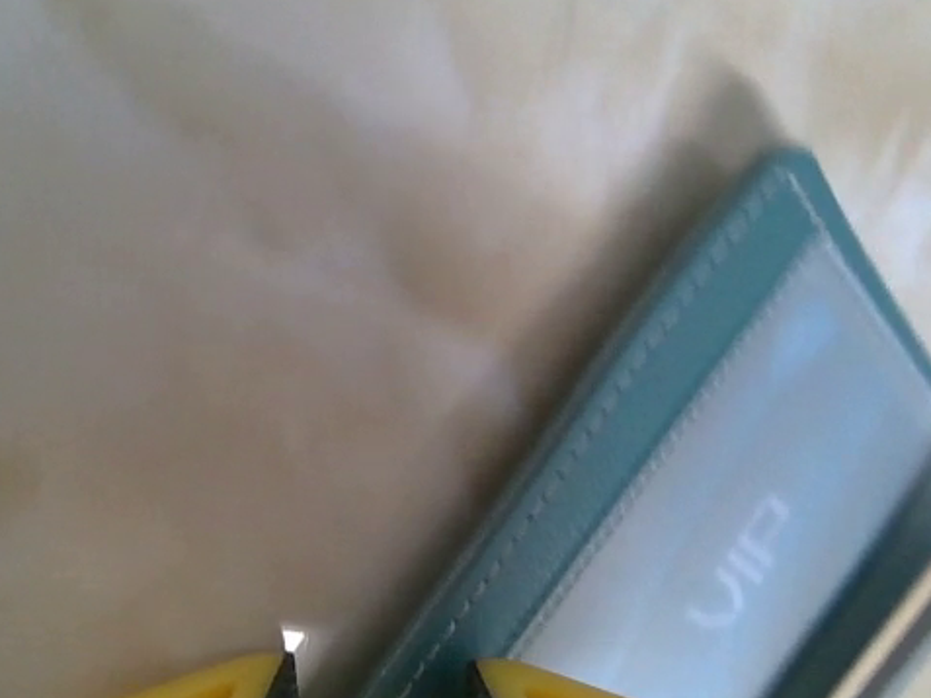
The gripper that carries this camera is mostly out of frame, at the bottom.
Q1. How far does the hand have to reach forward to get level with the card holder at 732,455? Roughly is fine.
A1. 2 cm

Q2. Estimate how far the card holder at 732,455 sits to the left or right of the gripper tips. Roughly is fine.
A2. 5 cm right

